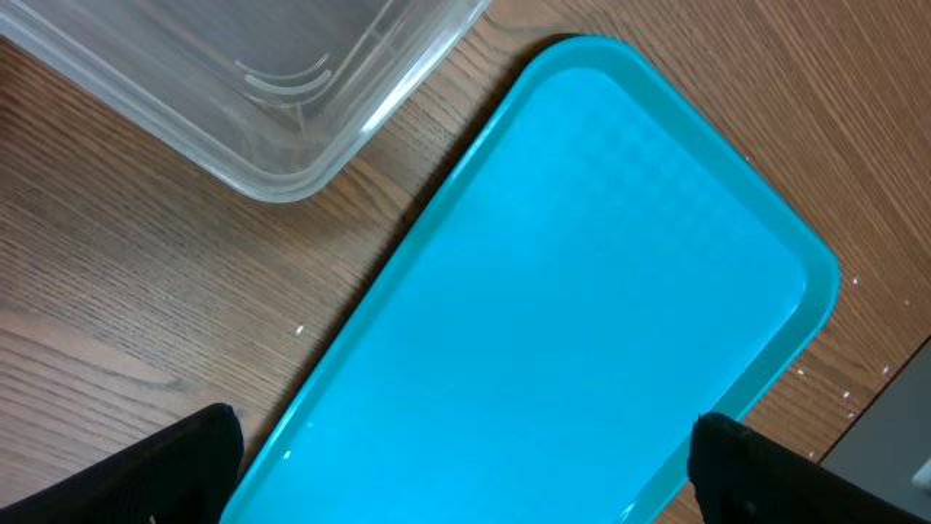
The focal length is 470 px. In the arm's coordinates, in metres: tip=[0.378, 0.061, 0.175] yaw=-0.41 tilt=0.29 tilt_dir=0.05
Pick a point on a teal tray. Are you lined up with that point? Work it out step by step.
Teal tray: at (602, 296)
Going straight down, the gripper lands at: (380, 219)
Error right in the image: about 0.142 m
Error up in the image: about -0.059 m
Image right, in the arm's axes = (cos(yaw), sin(yaw)) = (cos(-0.41), sin(-0.41)) = (0.917, -0.399)
Image up, in the arm's axes = (-sin(yaw), cos(yaw)) = (0.399, 0.917)
Move = error right * image right + error up * image up = 0.142 * (0.917, -0.399) + (-0.059) * (0.399, 0.917) = (0.107, -0.111) m
Target = tip + move = (0.378, 0.061) + (0.107, -0.111) = (0.485, -0.050) m
Distance to move = sqrt(0.107^2 + (-0.111)^2) = 0.154 m
Lined up (within 0.02 m)? 0.154 >= 0.02, so no
